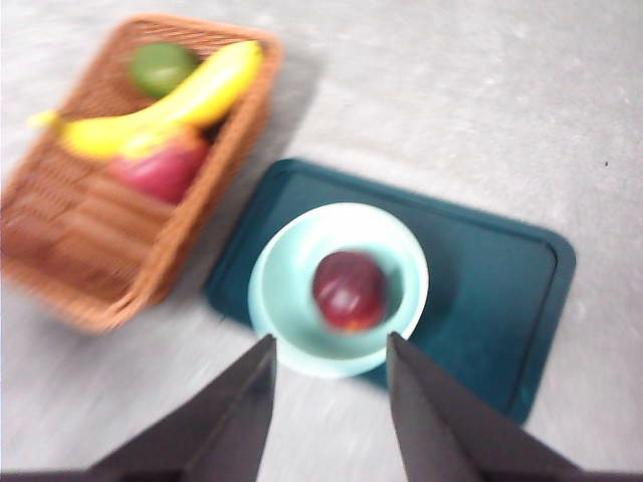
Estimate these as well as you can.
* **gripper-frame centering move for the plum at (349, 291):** 1.3 centimeters right, then 7.1 centimeters down
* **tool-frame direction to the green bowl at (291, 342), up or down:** Down
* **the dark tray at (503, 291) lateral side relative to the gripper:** Right
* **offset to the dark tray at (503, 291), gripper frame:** 12.9 centimeters right, then 8.6 centimeters down, then 19.6 centimeters forward
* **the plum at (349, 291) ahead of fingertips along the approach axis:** 16.7 centimeters
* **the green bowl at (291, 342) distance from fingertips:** 19.6 centimeters
